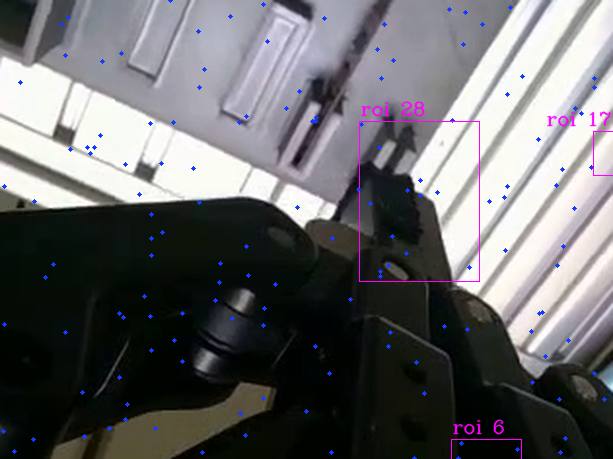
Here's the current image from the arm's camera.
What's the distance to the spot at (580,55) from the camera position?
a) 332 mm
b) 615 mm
a)
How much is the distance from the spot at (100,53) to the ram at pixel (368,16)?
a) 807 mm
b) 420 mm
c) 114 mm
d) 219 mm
c)
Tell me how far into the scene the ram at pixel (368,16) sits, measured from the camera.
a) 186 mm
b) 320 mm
b)
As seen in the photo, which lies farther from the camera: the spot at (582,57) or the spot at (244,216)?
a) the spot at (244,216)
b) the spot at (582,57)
b)
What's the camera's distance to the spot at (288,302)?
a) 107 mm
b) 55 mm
a)
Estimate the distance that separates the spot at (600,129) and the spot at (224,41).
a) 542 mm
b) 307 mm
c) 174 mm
c)
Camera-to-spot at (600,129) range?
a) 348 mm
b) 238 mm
a)
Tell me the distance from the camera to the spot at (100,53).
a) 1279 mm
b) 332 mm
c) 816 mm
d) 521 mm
b)
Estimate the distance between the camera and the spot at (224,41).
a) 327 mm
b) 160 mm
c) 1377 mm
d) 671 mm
a)
